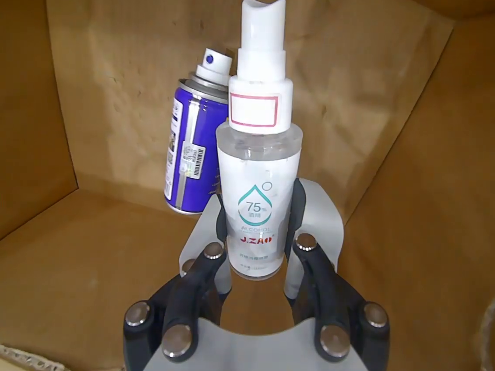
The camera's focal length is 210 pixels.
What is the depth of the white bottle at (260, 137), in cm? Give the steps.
Actual size ~ 3.7 cm
Edges: (217, 142), (302, 134)
Apparent size = sqrt((302 - 217)**2 + (142 - 134)**2) = 85 px
Depth = focal length * actual size / apparent size = 210 * 3.7 / 85 = 9.1 cm
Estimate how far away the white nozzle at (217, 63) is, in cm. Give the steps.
Actual size ~ 1.9 cm
Edges: (210, 81), (221, 54)
Apparent size = sqrt((221 - 210)**2 + (81 - 54)**2) = 29 px
Depth = focal length * actual size / apparent size = 210 * 1.9 / 29 = 13.8 cm
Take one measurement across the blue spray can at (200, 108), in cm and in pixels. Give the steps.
Actual size ~ 12.0 cm
Edges: (187, 213), (208, 49)
Apparent size = sqrt((208 - 187)**2 + (213 - 49)**2) = 165 px
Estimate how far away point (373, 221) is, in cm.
17.7
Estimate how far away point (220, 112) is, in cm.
14.0
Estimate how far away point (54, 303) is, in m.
0.14
